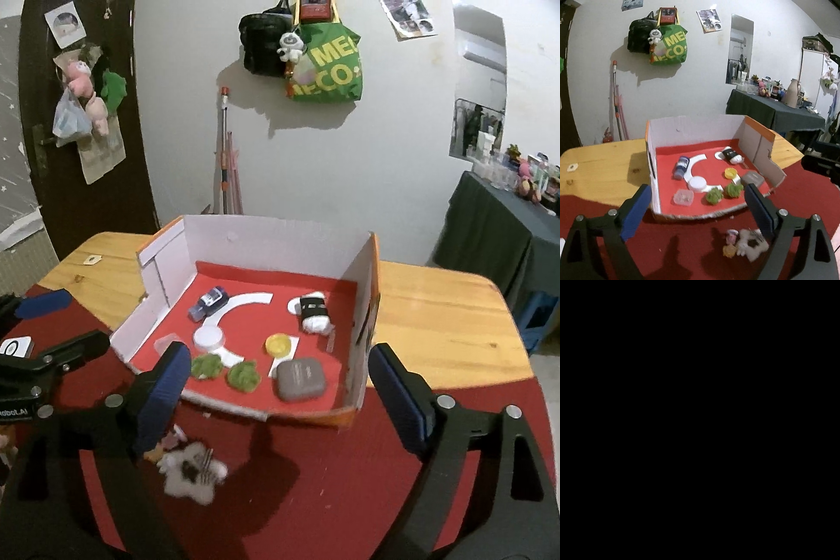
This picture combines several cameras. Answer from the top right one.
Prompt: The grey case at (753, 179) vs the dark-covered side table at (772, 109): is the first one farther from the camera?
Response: No.

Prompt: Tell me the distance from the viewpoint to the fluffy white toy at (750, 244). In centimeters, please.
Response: 16.1cm.

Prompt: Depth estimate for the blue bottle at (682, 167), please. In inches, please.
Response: 12.1in.

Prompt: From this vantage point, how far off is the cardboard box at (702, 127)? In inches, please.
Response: 14.9in.

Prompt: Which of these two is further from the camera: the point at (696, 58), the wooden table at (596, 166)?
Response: The point at (696, 58).

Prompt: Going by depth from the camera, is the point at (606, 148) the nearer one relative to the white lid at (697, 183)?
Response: No.

